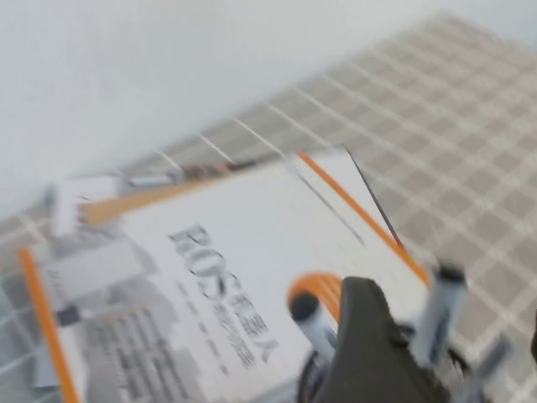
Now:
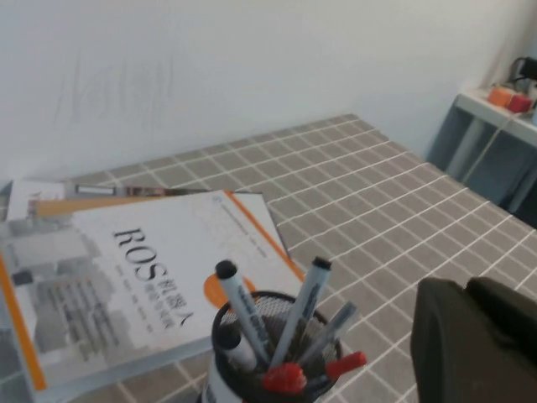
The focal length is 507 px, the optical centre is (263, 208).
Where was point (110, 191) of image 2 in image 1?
[166, 177]
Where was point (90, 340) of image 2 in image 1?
[152, 395]
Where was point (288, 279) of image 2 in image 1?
[397, 271]
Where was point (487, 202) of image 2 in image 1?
out of view
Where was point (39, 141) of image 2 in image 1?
[72, 133]
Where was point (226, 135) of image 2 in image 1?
[295, 78]
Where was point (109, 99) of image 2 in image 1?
[143, 65]
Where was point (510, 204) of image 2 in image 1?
out of view
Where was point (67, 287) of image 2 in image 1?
[120, 322]
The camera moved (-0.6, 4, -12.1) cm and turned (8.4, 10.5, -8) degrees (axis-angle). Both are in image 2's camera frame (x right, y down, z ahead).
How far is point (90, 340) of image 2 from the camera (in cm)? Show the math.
Same point in image 1: (152, 395)
Lens distortion: small
With the camera's turn undone = (152, 395) rotated by (-8.4, -10.5, 8) degrees = (3, 474)
Parallax in y = 474 − 340 = 134 px
Pixels from centre = 474 − 208 = 266 px
Depth = (focal length × move down − pixels from centre × move ahead) ÷ parallax = (507 × 4 − 266 × (-12.1)) ÷ 134 = (2028 − (-3218.6)) ÷ 134 = 5246.6 ÷ 134 = 39.2 cm
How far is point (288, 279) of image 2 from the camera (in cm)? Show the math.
Same point in image 1: (397, 271)
Lens distortion: small
With the camera's turn undone = (397, 271) rotated by (-8.4, -10.5, 8) degrees = (289, 357)
Parallax in y = 357 − 279 = 78 px
Pixels from centre = 357 − 208 = 149 px
Depth = (focal length × move down − pixels from centre × move ahead) ÷ parallax = (507 × 4 − 149 × (-12.1)) ÷ 78 = (2028 − (-1802.9)) ÷ 78 = 3830.9 ÷ 78 = 49.1 cm
